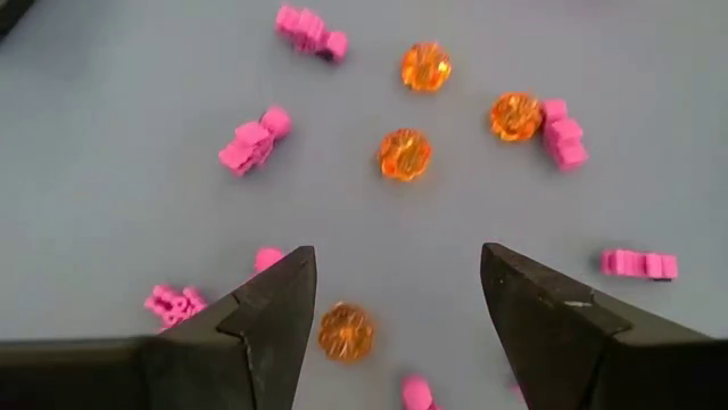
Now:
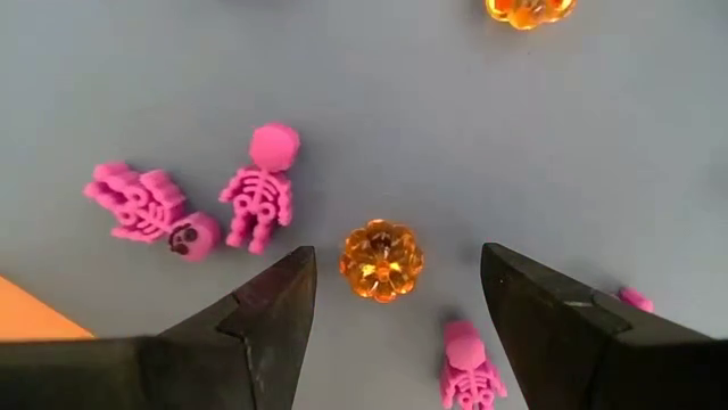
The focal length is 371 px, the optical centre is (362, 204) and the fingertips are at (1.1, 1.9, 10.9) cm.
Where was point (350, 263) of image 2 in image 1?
[324, 336]
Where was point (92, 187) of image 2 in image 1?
[150, 300]
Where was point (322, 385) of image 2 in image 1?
out of view
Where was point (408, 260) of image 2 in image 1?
[364, 327]
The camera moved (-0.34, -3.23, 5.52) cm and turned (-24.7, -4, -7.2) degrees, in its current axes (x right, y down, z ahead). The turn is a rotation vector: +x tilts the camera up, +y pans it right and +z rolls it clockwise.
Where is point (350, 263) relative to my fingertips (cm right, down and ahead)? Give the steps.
Same point in image 1: (324, 336)
Lens distortion: small
Corrected for the turn = (324, 336) rotated by (24.7, 4, 7.2) degrees = (346, 167)
Parallax in y = 167 - 263 = -96 px
Pixels from centre = 167 - 204 = -37 px
Depth = (focal length × move down - pixels from centre × move ahead) / parallax = (371 × (-3.23) - (-37) × 5.52) / (-96) = (-1198.33 - (-204.24)) / (-96) = -994.09 / (-96) = 10.4 cm
Right of the camera = (x - centre x) × depth / focal length = (350 - 362) × 10.4 / 371 = -0.3 cm
Down from the camera = (y - centre y) × depth / focal length = (263 - 204) × 10.4 / 371 = 1.7 cm
From the fingertips = (right, down, depth) - fingertips = (-0.3, 1.7, 10.4) - (1.1, 1.9, 10.9) = (-1.4, -0.2, -0.5) cm
Between the fingers? yes
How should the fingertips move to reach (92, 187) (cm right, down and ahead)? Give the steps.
Same point in image 1: (150, 300)
Lens distortion: small
Corrected for the turn = (150, 300) rotated by (24.7, 4, 7.2) degrees = (184, 112)
Parallax in x = 184 - 92 = 92 px
Pixels from centre = 184 - 362 = -178 px
Depth = (focal length × move right - pixels from centre × move ahead) / parallax = (371 × (-0.34) - (-178) × 5.52) / 92 = (-126.14 - (-982.56)) / 92 = 856.42 / 92 = 9.3 cm
Right of the camera = (x - centre x) × depth / focal length = (92 - 362) × 9.3 / 371 = -6.8 cm
Down from the camera = (y - centre y) × depth / focal length = (187 - 204) × 9.3 / 371 = -0.4 cm
From the fingertips = (right, down, depth) - fingertips = (-6.8, -0.4, 9.3) - (1.1, 1.9, 10.9) = (-7.9, -2.3, -1.6) cm
Between the fingers? no
